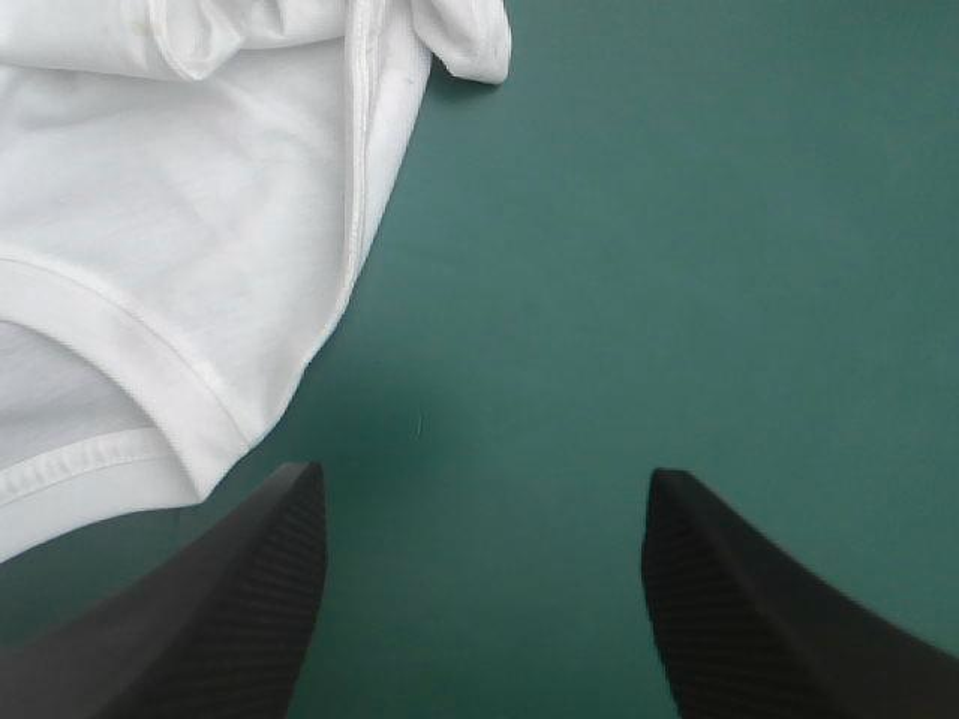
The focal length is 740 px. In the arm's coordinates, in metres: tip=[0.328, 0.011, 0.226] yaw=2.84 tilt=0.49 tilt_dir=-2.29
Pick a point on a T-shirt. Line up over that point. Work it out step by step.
T-shirt: pixel (182, 196)
Spot straight below the gripper: (393, 445)
Gap right in the image ≈ -0.074 m
Gap up in the image ≈ 0.084 m
Image right, in the arm's axes = (cos(yaw), sin(yaw)) = (cos(2.84), sin(2.84)) = (-0.955, 0.297)
Image up, in the arm's axes = (-sin(yaw), cos(yaw)) = (-0.297, -0.955)
Move = gap right × image right + gap up × image up = -0.074 × (-0.955, 0.297) + 0.084 × (-0.297, -0.955) = (0.046, -0.102) m
Goal = tip + move = (0.328, 0.011) + (0.046, -0.102) = (0.374, -0.091) m
Length of the move = √(0.046² + (-0.102)²) = 0.112 m
Lined up before the move (within 0.02 m)? 0.112 ≥ 0.02, so no
